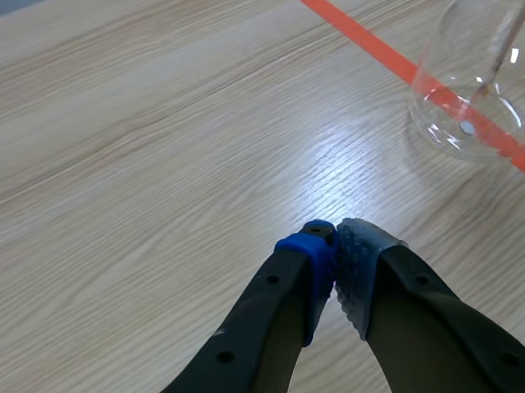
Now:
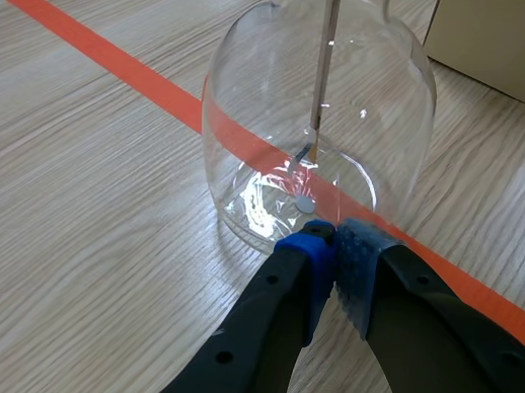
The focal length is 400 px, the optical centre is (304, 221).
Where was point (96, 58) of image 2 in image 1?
[317, 10]
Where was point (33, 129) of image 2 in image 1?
[281, 55]
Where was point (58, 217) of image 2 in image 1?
[303, 112]
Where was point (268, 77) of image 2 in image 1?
[487, 29]
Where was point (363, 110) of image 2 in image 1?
out of view
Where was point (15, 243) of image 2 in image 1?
[279, 123]
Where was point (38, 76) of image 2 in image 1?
[279, 20]
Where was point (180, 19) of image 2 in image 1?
out of view
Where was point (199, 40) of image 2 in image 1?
[391, 3]
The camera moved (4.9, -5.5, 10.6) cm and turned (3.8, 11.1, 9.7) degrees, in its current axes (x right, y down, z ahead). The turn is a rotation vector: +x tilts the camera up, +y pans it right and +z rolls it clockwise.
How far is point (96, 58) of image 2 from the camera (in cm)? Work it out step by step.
In image 1: (317, 10)
Lens distortion: small
Without the rotation = (317, 10) rotated by (-3.8, -11.1, -9.7) degrees = (207, 46)
Shift in x = 207 - 96 = 111 px
Pixels from centre = 207 - 304 = -97 px
Depth = (focal length · move right - pixels from centre · move ahead) / shift = (400 · 4.9 - (-97) · 10.6) / 111 = (1960 - (-1028.2)) / 111 = 2988.2 / 111 = 26.9 cm
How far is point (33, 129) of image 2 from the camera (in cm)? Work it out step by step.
In image 1: (281, 55)
Lens distortion: small
Without the rotation = (281, 55) rotated by (-3.8, -11.1, -9.7) degrees = (177, 93)
Shift in x = 177 - 33 = 144 px
Pixels from centre = 177 - 304 = -127 px
Depth = (focal length · move right - pixels from centre · move ahead) / shift = (400 · 4.9 - (-127) · 10.6) / 144 = (1960 - (-1346.2)) / 144 = 3306.2 / 144 = 23.0 cm
